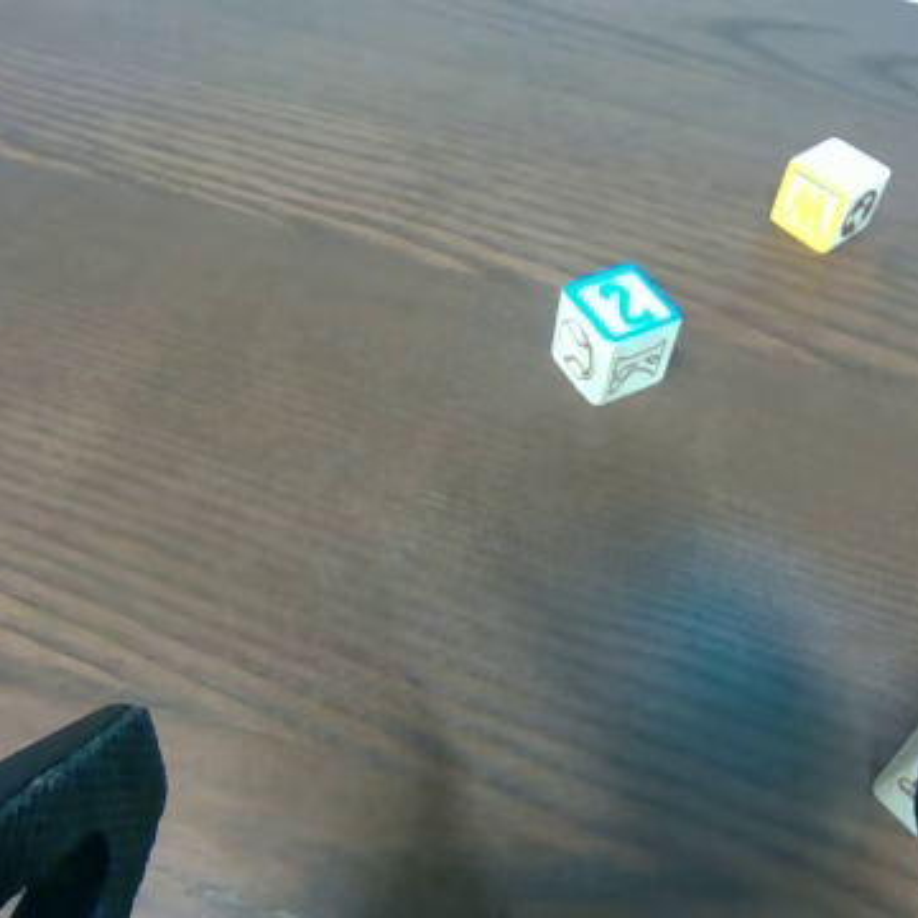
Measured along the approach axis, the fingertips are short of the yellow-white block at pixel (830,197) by 10.5 inches.
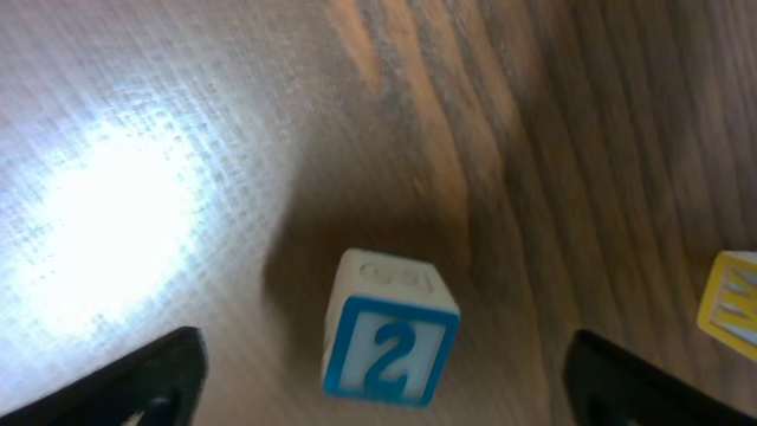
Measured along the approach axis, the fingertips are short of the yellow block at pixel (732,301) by 1.3 inches.
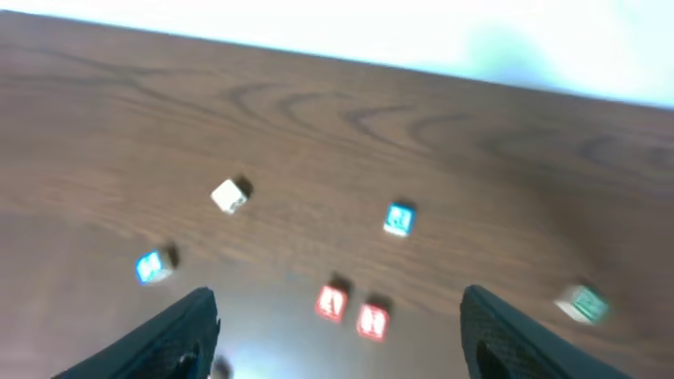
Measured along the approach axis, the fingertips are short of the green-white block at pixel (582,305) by 9.2 inches.
